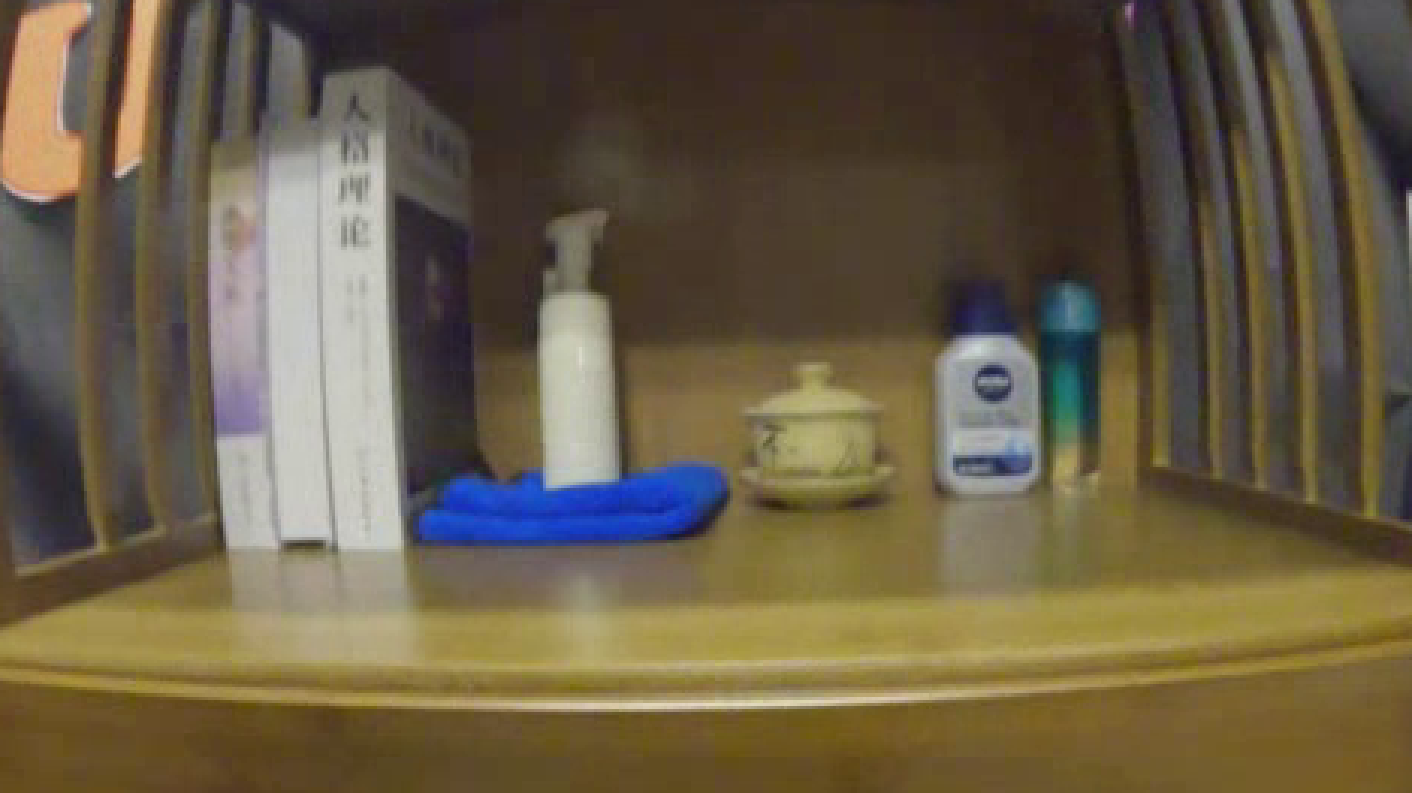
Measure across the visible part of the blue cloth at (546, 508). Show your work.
Physical size ≈ 16.6 cm
Edge pixels: (416, 516), (726, 499)
Apparent size = √((726 − 416)² + (516 − 499)²) = 310 px
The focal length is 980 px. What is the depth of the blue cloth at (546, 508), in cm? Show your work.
Depth = focal length × physical size / apparent size = 980 × 16.6 / 310 = 52.5 cm
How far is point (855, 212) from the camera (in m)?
0.657
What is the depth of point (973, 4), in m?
0.576
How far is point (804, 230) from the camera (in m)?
0.660
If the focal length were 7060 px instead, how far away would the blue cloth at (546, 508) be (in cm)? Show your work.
Depth = focal length × physical size / apparent size = 7060 × 16.6 / 310 = 378.1 cm
